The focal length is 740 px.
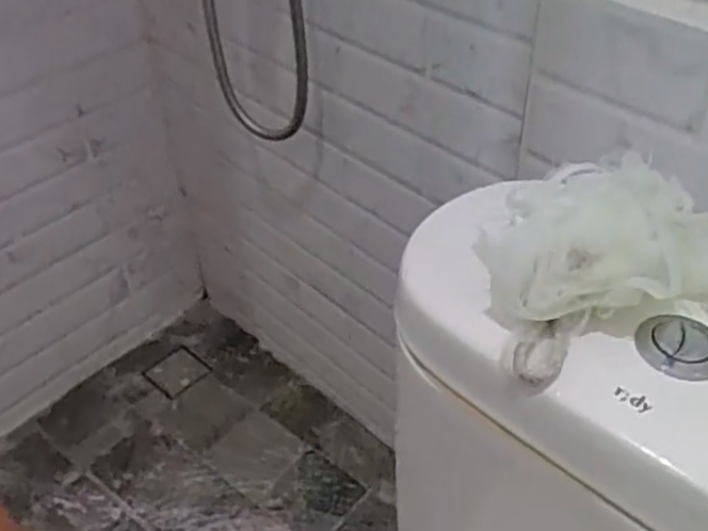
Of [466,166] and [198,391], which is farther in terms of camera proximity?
[198,391]

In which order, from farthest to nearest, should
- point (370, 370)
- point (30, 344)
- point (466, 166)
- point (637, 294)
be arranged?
point (30, 344), point (370, 370), point (466, 166), point (637, 294)

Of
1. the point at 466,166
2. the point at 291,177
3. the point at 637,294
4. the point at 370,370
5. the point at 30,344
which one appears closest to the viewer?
the point at 637,294

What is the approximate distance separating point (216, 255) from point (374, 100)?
2.264 ft

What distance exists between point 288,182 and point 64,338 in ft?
2.025

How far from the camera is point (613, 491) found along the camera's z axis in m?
0.366

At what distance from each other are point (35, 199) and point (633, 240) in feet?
3.391

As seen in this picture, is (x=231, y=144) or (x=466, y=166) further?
(x=231, y=144)

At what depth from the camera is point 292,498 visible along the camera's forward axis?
1.220 meters

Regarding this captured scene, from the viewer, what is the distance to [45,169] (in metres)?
1.180

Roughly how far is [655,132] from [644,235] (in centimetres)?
20.1

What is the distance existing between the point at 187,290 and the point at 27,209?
411 mm

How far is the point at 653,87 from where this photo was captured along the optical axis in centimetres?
54.2

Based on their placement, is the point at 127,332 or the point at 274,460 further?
the point at 127,332

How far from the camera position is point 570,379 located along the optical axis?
0.381 m

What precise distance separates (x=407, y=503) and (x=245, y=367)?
0.837m

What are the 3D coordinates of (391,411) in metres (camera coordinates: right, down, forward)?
(0.063, 0.240, 1.228)

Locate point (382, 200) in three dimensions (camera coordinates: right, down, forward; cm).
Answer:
(3.6, -8.2, 94.2)

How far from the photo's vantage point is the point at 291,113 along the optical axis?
3.311 ft

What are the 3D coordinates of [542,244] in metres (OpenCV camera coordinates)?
(0.101, -0.011, 0.396)

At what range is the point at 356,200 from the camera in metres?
0.989

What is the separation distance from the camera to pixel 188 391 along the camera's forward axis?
1424mm

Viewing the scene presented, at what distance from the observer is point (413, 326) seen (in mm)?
436
